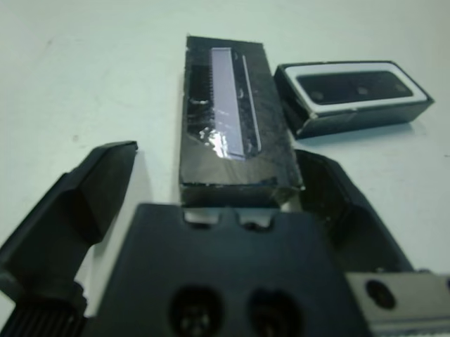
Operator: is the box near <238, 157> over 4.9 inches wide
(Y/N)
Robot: N
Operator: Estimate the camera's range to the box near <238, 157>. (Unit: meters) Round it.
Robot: ~0.09 meters
